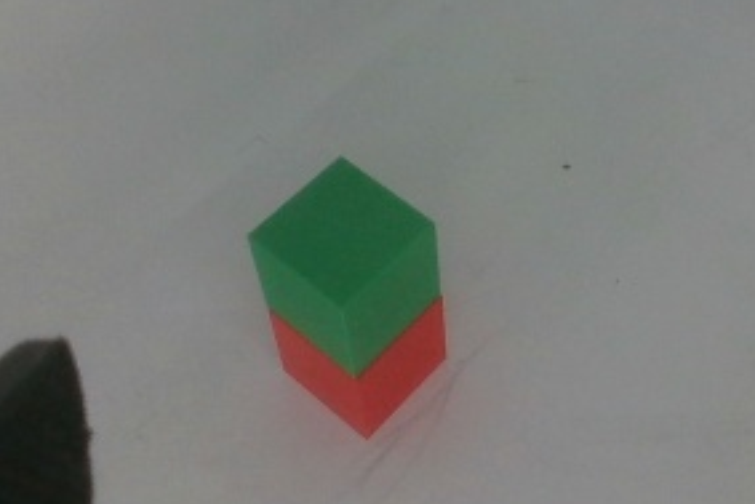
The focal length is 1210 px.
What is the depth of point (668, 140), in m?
0.613
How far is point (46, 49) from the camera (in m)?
0.708
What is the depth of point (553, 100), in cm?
64.2
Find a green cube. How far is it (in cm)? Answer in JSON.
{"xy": [345, 246], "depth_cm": 44.6}
